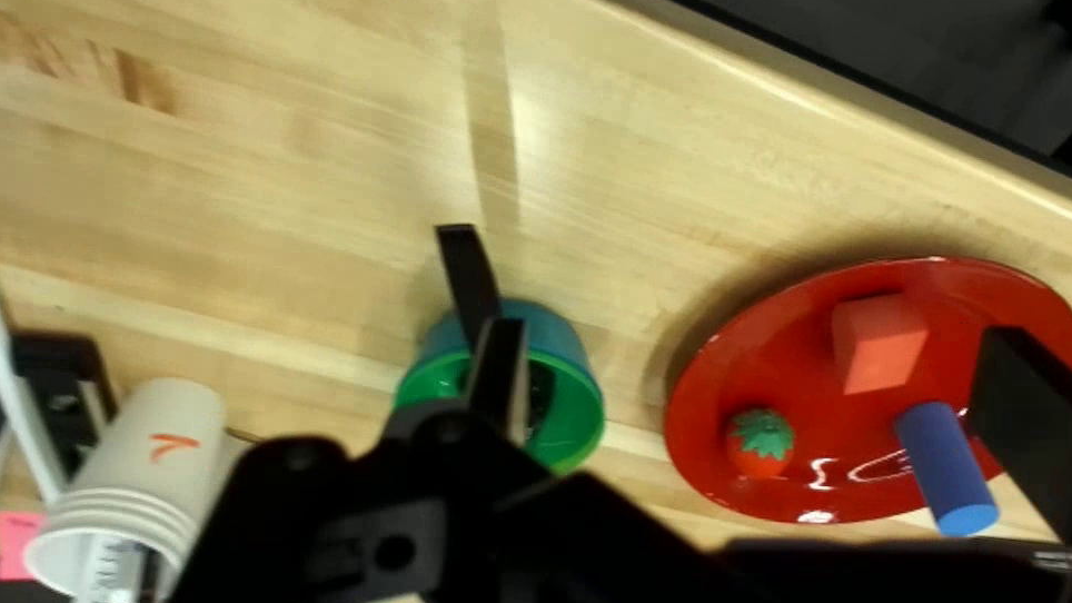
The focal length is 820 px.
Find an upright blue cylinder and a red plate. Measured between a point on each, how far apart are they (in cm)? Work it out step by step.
Upright blue cylinder: at (942, 466), depth ≈ 50.1 cm
Red plate: at (803, 328), depth ≈ 48.3 cm
Gap across the image ≈ 12.4 cm
Depth gap = 50.1 - 48.3 = 1.8 cm
Distance = √(gap across the image² + depth gap²) = √(12.4² + 1.8²) = 12.5 cm
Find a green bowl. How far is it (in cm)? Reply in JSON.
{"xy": [572, 412], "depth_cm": 47.7}
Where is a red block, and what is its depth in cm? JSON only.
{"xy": [880, 342], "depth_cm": 43.6}
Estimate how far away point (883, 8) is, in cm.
150.0
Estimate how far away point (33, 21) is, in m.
0.347
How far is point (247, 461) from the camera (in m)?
0.104
